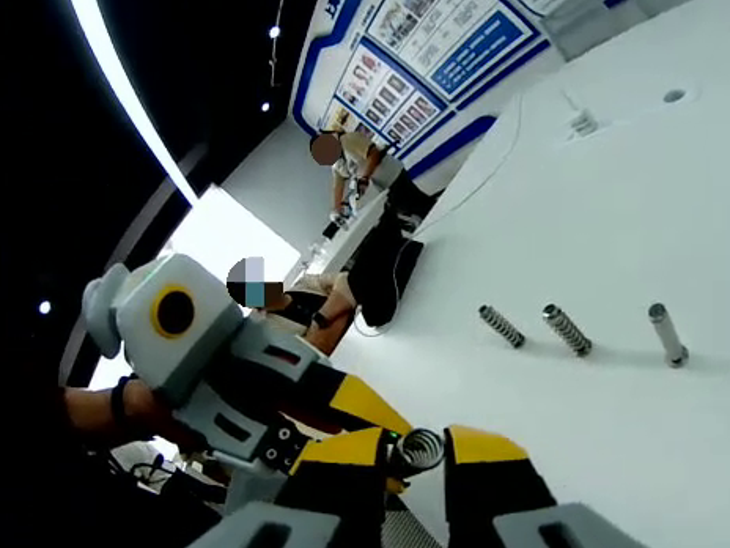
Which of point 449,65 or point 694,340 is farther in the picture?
point 449,65

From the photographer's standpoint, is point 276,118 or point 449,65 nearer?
point 449,65

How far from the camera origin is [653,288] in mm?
185

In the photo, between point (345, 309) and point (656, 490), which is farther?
point (345, 309)

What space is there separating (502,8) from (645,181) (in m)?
2.185

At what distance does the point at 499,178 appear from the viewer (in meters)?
0.622

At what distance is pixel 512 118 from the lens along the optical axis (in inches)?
33.61

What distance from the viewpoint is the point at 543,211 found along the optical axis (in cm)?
40.3

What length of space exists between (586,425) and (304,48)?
4061 millimetres

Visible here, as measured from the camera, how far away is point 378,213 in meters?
2.248

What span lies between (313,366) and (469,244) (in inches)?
17.38

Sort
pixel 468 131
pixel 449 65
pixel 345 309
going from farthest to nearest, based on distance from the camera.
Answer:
pixel 468 131
pixel 449 65
pixel 345 309

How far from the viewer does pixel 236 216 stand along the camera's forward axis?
14.306 ft

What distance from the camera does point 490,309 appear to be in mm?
280

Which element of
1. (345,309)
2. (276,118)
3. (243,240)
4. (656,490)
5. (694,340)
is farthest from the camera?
(276,118)

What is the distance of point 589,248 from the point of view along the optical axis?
283mm

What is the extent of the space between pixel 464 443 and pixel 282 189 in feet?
15.922

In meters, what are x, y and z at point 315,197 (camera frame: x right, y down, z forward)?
(-0.739, -1.100, 4.710)

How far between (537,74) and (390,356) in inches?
92.75

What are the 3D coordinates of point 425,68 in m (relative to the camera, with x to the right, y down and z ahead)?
(0.463, -1.793, 2.456)

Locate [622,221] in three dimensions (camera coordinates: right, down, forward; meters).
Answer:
(0.257, -0.055, 0.258)

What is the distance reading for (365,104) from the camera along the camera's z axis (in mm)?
3381

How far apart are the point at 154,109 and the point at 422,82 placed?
2.711m
